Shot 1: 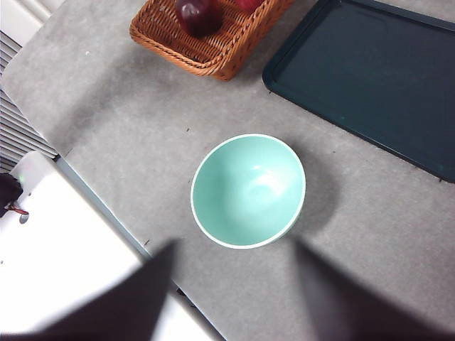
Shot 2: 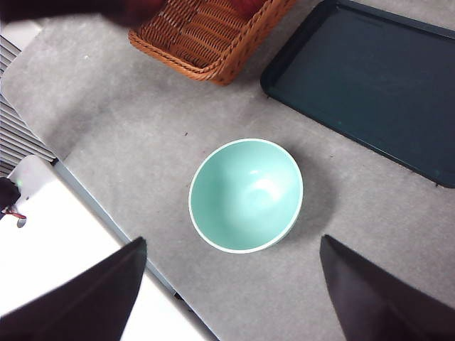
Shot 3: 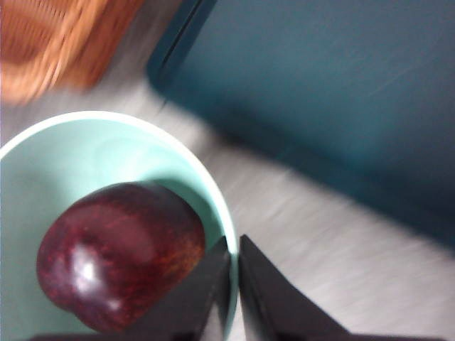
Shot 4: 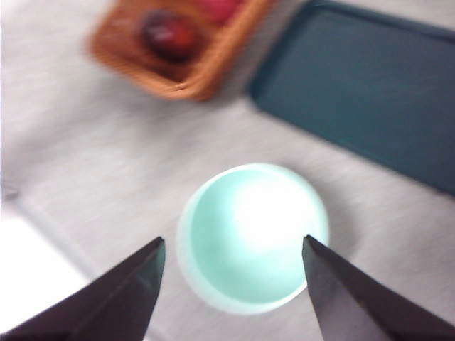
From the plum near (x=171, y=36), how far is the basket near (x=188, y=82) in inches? 3.6 inches
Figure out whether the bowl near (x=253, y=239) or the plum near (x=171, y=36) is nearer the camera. the bowl
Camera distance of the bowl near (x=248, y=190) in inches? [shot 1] 14.3 inches
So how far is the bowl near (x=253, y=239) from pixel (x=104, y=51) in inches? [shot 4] 12.1 inches
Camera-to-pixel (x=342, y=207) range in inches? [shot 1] 13.0 inches
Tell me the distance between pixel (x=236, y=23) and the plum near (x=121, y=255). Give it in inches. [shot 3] 7.6 inches
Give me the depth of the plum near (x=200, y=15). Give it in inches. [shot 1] 17.4 inches
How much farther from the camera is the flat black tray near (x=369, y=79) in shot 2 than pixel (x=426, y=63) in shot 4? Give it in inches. 2.1 inches
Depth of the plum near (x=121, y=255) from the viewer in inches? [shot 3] 4.3 inches
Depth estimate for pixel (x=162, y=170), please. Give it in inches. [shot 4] 14.7 inches
